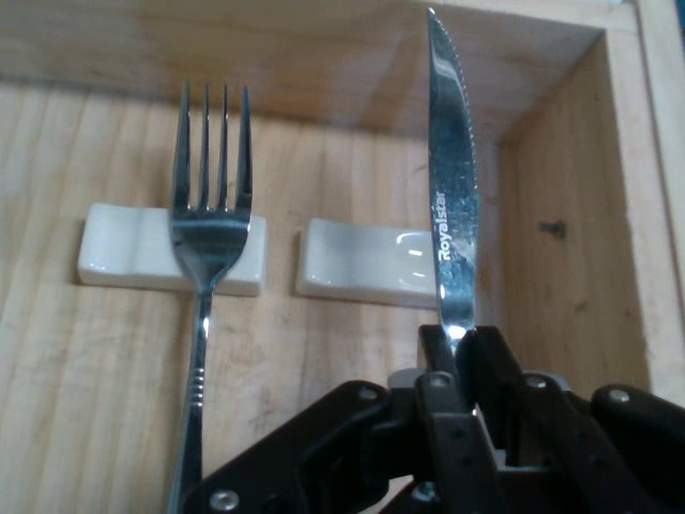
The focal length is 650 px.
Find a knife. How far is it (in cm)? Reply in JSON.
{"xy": [452, 202], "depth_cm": 19.0}
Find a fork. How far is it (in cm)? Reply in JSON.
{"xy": [208, 246], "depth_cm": 26.1}
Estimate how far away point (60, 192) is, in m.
0.286
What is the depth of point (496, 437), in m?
0.149
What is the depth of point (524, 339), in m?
0.283
